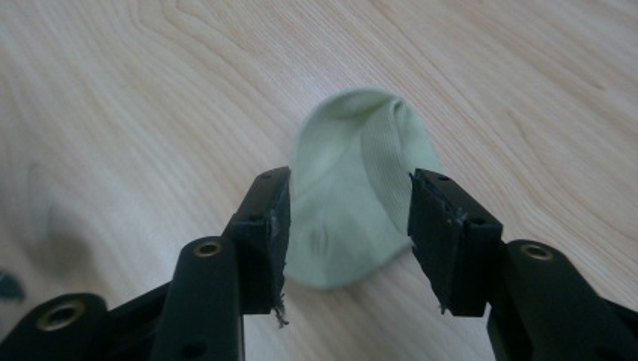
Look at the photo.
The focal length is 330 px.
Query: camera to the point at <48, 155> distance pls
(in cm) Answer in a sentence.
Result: The point at <48, 155> has a depth from the camera of 17.2 centimeters.
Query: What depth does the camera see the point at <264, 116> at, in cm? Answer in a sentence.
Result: The distance between the lens and the point at <264, 116> is 18.2 centimeters.
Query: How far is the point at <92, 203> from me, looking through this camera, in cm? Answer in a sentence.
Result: The range from the camera to the point at <92, 203> is 16.3 centimeters.
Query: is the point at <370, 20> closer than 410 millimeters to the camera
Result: Yes.
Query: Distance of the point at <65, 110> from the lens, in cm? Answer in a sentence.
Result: The range from the camera to the point at <65, 110> is 18.2 centimeters.
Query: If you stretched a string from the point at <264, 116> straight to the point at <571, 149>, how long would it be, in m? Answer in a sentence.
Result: The actual distance between the point at <264, 116> and the point at <571, 149> is close to 0.169 meters.
